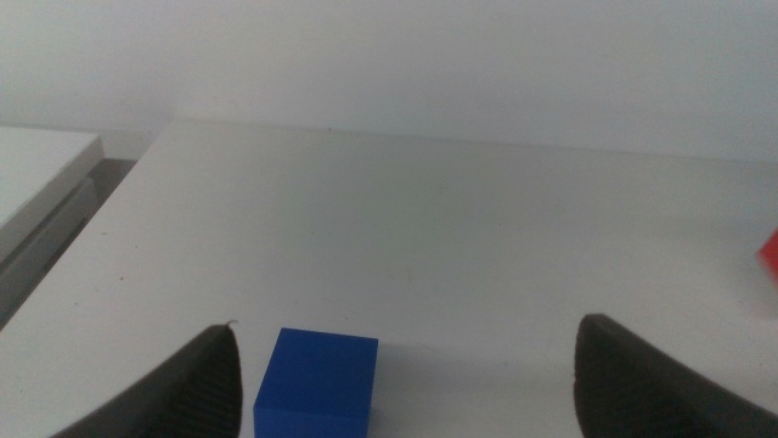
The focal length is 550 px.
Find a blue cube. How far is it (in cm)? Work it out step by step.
Position in the image: (317, 382)
Edge pixels: (263, 381), (370, 394)
Apparent size = √((370 − 263)² + (394 − 381)²) = 108 px
Actual size ≈ 5.0 cm
Depth = focal length × actual size / apparent size = 550 × 5.0 / 108 = 25.5 cm
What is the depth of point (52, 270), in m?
0.386
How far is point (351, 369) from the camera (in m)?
0.265
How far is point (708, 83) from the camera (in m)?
0.583
